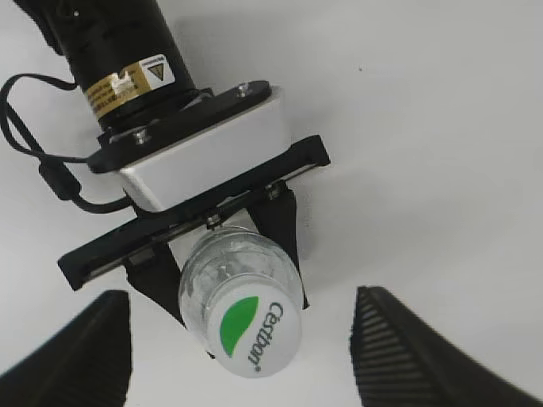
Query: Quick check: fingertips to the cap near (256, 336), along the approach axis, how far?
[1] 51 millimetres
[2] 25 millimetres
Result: 2
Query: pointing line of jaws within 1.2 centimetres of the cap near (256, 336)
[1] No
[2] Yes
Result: 1
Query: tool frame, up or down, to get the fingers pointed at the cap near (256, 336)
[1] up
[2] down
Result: 2
